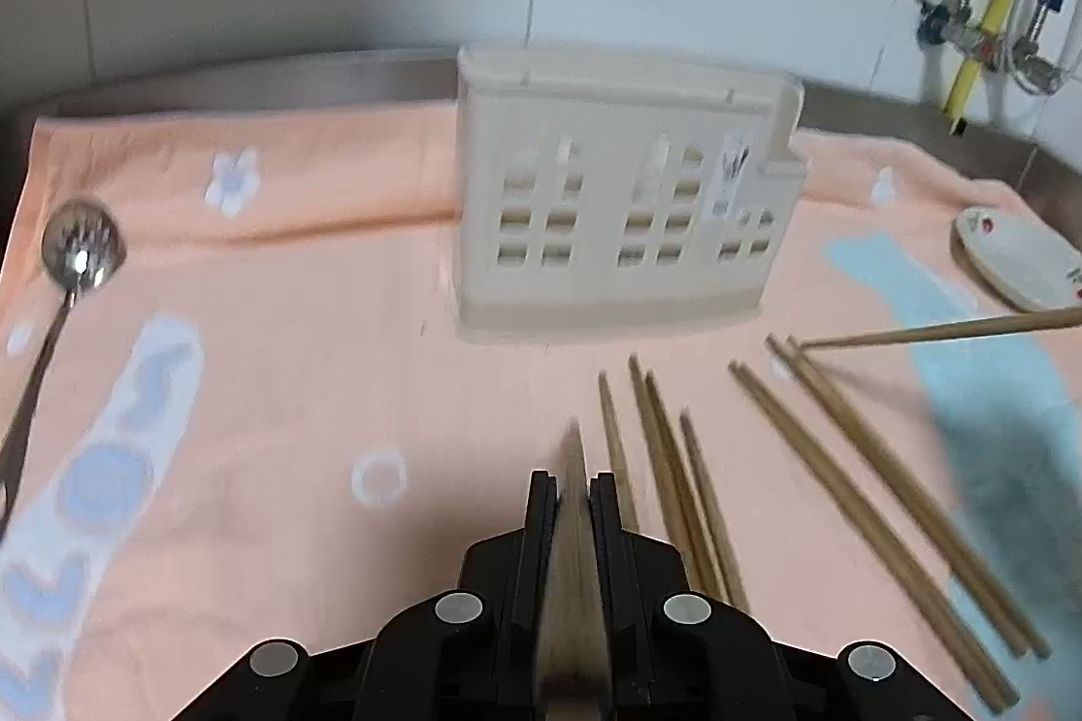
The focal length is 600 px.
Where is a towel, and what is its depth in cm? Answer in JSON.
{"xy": [297, 412], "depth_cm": 26.4}
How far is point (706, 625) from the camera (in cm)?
7.1
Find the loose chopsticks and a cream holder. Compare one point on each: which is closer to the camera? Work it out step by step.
Loose chopsticks: pixel (864, 513), depth ≈ 25.8 cm
Cream holder: pixel (627, 228), depth ≈ 29.5 cm
Depths: 25.8 < 29.5
Closer to the camera: loose chopsticks
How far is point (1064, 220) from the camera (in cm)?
54.3
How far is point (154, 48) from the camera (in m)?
0.30
